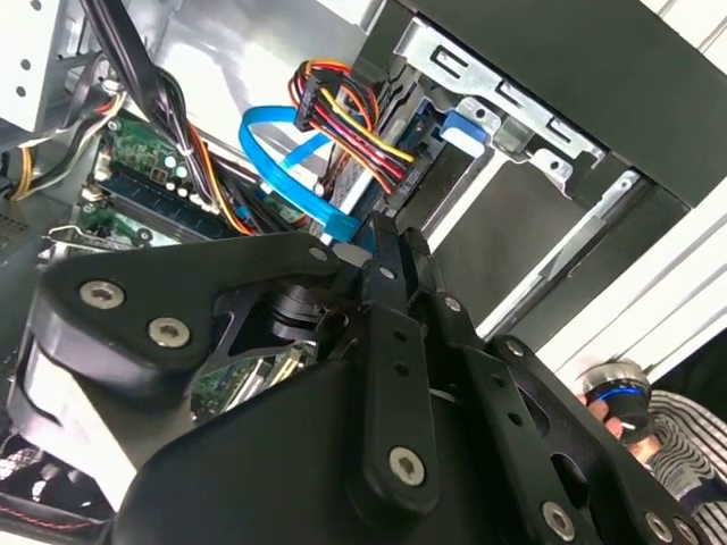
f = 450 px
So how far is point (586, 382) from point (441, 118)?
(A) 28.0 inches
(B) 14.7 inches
(B)
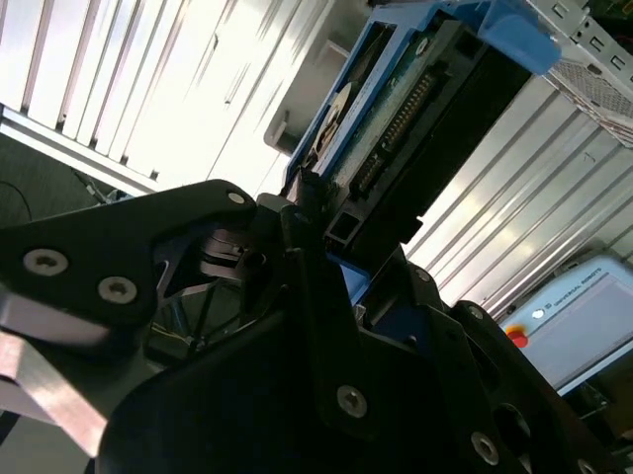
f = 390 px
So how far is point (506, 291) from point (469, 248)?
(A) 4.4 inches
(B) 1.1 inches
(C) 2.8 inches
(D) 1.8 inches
(A)
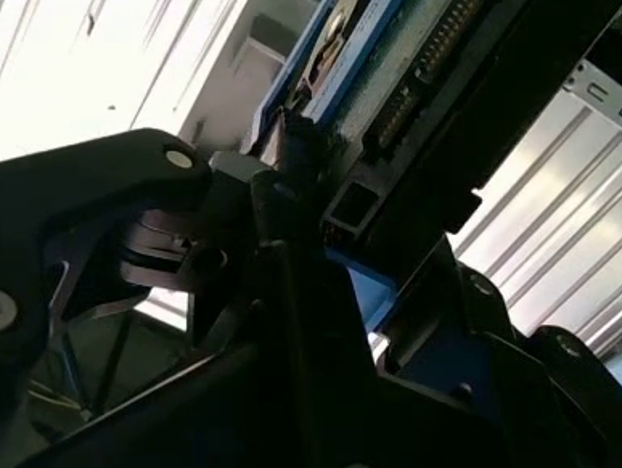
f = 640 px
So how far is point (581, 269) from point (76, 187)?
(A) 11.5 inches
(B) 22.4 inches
(B)
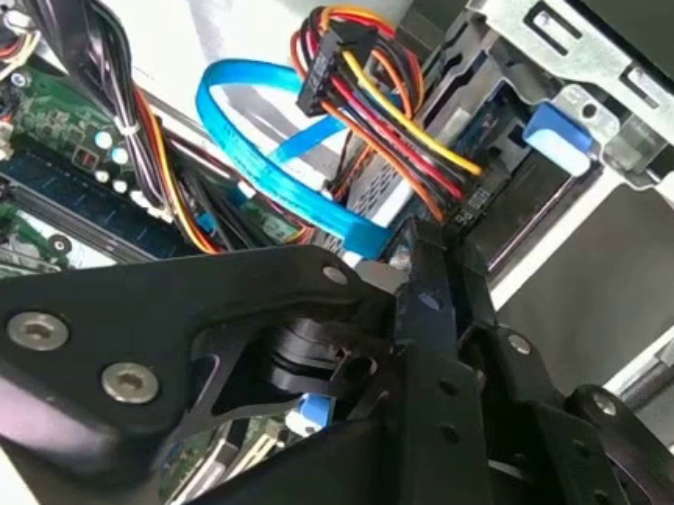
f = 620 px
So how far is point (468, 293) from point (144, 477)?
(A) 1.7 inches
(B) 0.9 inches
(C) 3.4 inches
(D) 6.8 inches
(C)
